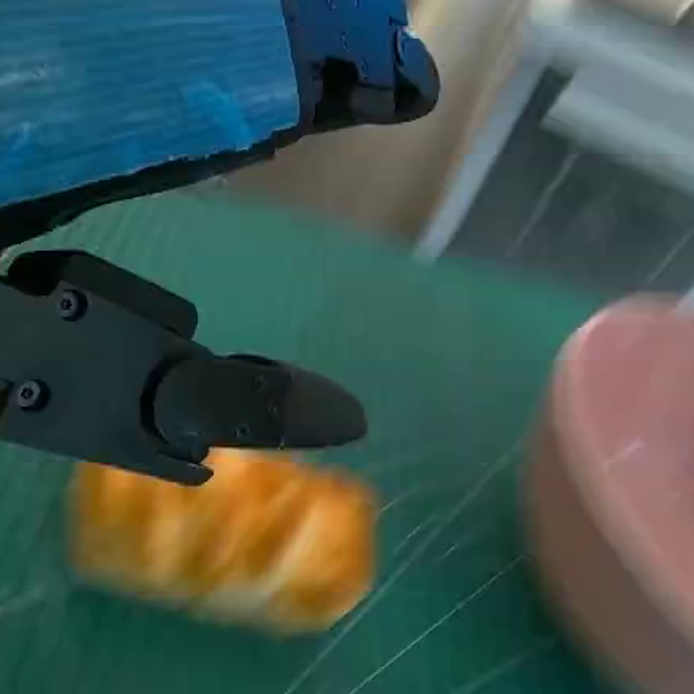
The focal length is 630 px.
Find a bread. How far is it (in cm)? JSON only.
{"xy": [269, 545], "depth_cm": 20.7}
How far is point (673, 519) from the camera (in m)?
0.316
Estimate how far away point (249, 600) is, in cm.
21.0
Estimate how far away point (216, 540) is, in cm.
20.5
